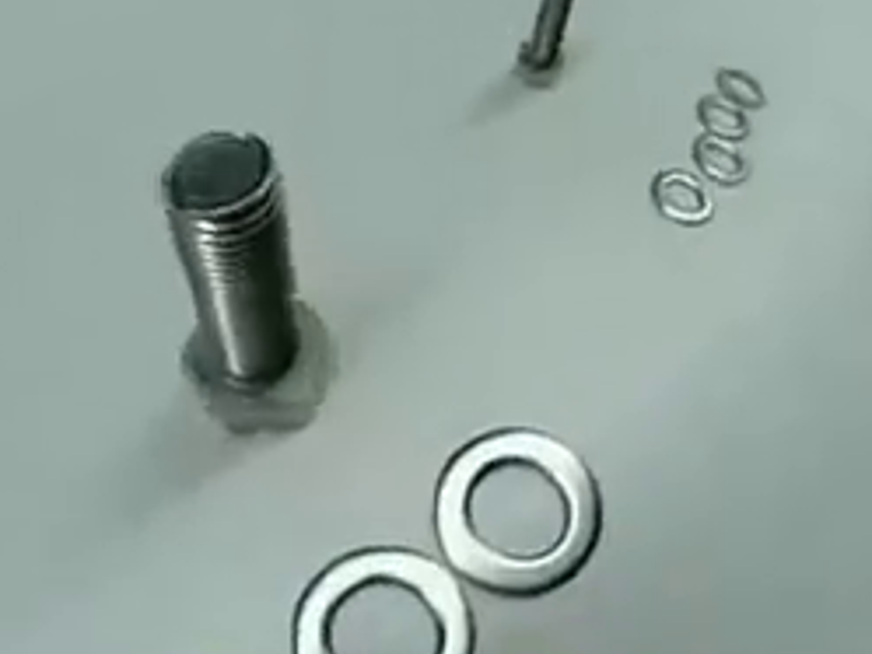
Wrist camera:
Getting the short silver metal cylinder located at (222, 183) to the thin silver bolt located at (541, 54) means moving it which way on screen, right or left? right
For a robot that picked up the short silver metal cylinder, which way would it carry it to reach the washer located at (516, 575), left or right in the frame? right
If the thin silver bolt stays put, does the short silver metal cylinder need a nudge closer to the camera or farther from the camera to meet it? farther
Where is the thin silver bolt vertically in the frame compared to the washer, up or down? up
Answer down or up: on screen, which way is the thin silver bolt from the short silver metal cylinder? up
